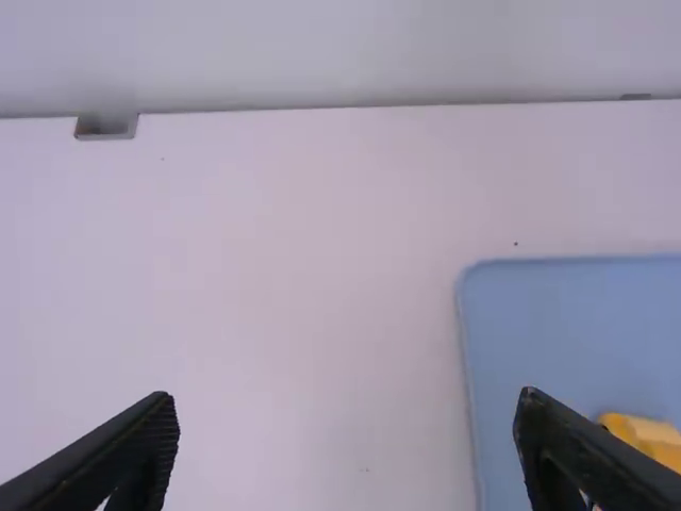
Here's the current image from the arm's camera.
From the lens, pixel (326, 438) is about 331 mm away.
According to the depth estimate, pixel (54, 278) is 382 mm from the camera.
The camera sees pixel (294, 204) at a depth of 406 mm.
